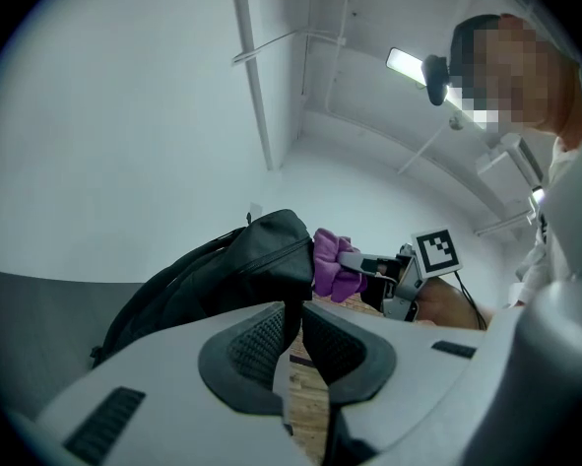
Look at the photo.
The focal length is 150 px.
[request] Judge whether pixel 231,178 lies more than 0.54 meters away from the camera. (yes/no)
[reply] Yes.
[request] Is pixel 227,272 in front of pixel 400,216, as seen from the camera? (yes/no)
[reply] Yes.
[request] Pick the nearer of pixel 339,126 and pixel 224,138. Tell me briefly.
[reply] Closer: pixel 224,138
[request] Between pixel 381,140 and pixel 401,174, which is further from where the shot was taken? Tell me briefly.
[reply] Probably pixel 401,174.
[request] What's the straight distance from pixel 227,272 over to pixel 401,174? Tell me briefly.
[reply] 2.81 meters or so.
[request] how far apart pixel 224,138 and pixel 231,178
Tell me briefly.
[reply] Estimated: 0.34 meters.
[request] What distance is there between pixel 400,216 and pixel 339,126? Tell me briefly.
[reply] About 1.56 meters, straight-line.
